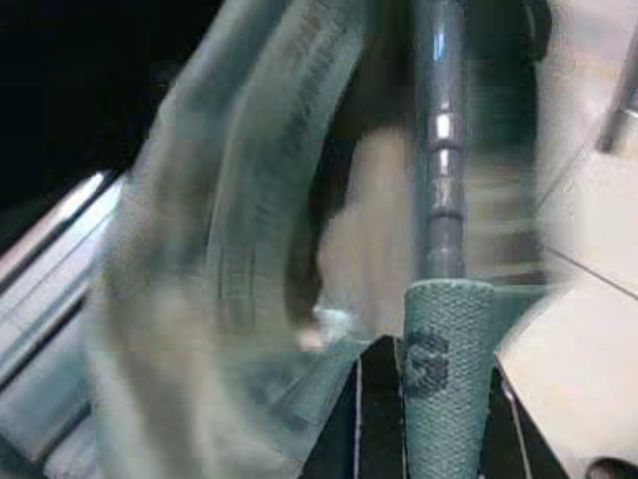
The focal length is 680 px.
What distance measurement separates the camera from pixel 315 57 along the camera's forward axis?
0.150 meters

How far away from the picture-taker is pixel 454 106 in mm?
93

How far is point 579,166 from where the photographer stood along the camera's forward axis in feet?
3.048

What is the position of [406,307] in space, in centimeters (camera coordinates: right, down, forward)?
(1.0, 0.8, 7.9)

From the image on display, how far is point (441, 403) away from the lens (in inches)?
2.92

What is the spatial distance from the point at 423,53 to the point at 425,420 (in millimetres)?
52

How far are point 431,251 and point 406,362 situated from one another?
1.5cm

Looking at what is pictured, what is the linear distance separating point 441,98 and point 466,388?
0.134 feet

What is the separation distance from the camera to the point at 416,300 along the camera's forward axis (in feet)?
0.254

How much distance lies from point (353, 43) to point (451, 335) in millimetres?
85

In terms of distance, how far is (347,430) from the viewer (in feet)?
0.252

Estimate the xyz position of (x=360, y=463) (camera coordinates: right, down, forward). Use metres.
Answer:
(0.005, 0.024, 0.073)

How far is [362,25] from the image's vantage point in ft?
0.452

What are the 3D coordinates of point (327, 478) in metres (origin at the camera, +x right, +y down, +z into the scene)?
(0.001, 0.026, 0.072)

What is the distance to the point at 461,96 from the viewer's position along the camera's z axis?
95 millimetres

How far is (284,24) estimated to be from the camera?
0.153 metres
